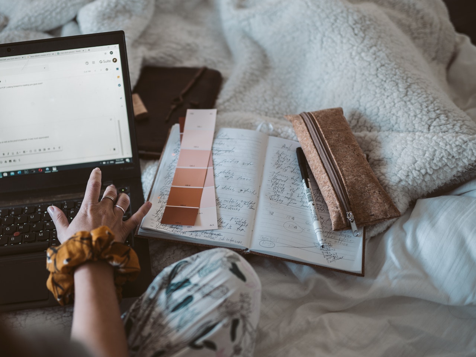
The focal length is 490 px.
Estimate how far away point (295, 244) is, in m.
0.611
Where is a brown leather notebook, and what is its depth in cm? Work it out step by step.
Location: (171, 102)
Opposite edges: (137, 144), (202, 67)
Size in the image = sqrt((202 - 137)^2 + (144 - 67)^2) = 101 px
True size ≈ 16.9 cm
Distance = focal length * true size / size in the image = 490 * 16.9 / 101 = 82.0 cm
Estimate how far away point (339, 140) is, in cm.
65.9
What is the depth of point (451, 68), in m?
0.865
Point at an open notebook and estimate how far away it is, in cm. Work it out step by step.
Location: (257, 203)
Opposite edges: (160, 163), (363, 249)
Size in the image = sqrt((363 - 160)^2 + (249 - 163)^2) = 220 px
True size ≈ 28.8 cm
Distance = focal length * true size / size in the image = 490 * 28.8 / 220 = 64.1 cm
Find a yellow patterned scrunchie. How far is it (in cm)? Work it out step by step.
Location: (85, 253)
Opposite edges: (48, 270), (134, 251)
Size in the image = sqrt((134 - 48)^2 + (270 - 251)^2) = 88 px
True size ≈ 9.3 cm
Distance = focal length * true size / size in the image = 490 * 9.3 / 88 = 51.8 cm
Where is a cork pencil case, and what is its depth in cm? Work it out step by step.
Location: (341, 171)
Opposite edges: (308, 112), (372, 224)
Size in the image = sqrt((372 - 308)^2 + (224 - 112)^2) = 129 px
True size ≈ 16.7 cm
Distance = focal length * true size / size in the image = 490 * 16.7 / 129 = 63.4 cm
